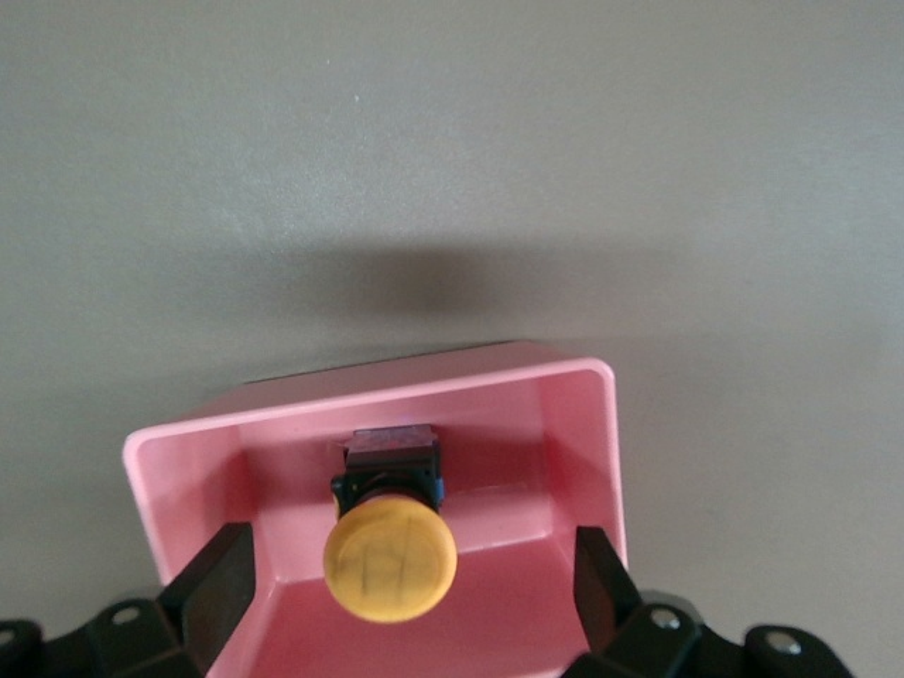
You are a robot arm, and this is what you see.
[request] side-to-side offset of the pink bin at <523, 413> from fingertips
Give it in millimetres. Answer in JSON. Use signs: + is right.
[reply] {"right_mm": 40}
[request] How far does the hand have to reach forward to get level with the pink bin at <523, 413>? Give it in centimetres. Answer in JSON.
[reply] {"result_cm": 7.1}
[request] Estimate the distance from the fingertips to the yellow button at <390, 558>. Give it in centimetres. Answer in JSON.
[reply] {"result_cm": 1.6}
